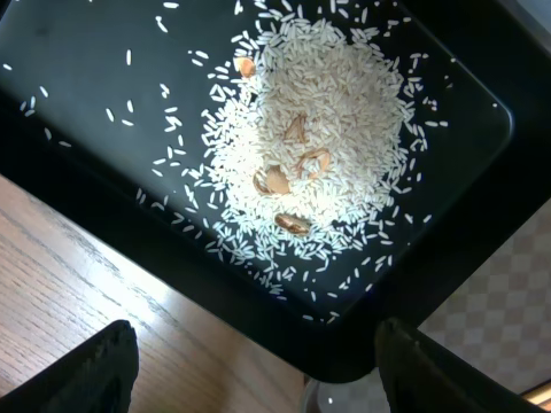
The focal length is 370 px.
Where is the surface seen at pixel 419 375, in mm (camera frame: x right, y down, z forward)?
(25, 30, 67)

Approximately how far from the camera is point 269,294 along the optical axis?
229mm

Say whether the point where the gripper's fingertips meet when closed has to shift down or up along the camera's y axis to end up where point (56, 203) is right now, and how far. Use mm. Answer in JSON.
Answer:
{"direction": "up", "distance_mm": 35}

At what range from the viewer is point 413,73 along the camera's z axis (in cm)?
19.8

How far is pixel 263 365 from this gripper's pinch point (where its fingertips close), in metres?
0.171

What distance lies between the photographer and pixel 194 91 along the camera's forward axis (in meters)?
0.192

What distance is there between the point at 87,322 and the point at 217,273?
3.72 inches

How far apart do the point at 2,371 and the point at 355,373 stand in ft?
0.751

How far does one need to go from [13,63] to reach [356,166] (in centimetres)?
18.7

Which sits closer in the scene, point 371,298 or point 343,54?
point 343,54

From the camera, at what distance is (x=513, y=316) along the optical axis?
9.69 inches

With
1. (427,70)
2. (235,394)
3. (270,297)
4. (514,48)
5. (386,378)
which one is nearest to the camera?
(386,378)

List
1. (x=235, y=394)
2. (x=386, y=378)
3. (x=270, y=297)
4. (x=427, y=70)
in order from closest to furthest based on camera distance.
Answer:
(x=386, y=378) < (x=427, y=70) < (x=270, y=297) < (x=235, y=394)

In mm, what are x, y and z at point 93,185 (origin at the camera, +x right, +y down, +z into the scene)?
(-100, -12, 198)

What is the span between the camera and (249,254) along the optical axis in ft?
0.725

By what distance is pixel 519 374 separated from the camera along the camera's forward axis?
0.260 meters

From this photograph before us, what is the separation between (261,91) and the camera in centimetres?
19.3

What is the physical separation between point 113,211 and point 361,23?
0.160 metres

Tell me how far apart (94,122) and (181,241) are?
0.263ft

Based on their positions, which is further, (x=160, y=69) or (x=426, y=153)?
(x=426, y=153)

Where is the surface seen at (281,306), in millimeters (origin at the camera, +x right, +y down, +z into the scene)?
(4, 62, 231)

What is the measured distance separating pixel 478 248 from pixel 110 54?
0.213 m

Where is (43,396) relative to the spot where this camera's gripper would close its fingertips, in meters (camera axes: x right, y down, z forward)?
(-0.033, -0.002, -0.035)

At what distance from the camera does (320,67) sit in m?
0.192

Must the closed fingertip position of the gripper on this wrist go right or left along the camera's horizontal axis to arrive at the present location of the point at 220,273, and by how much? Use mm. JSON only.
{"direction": "left", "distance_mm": 26}

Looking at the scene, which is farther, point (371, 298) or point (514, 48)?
point (371, 298)

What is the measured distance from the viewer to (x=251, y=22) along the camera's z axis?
0.185m
